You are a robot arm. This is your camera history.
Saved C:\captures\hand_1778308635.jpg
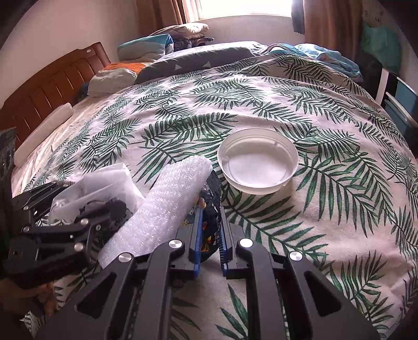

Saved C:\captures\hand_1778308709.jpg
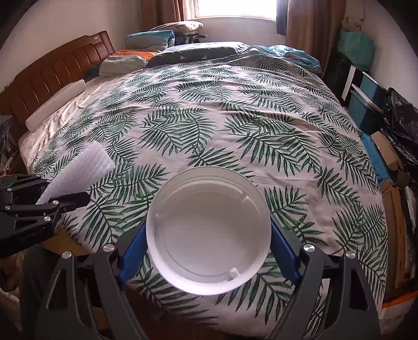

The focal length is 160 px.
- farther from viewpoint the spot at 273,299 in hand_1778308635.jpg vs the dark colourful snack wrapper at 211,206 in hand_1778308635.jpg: The dark colourful snack wrapper at 211,206 in hand_1778308635.jpg.
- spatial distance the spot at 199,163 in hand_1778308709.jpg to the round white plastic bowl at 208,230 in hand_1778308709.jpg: 159mm.
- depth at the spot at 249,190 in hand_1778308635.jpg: 149mm.
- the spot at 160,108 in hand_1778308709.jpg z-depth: 400mm.
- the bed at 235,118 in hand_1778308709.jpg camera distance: 339mm.
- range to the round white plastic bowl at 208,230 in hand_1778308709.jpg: 112mm.
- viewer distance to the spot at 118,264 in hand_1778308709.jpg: 65mm.
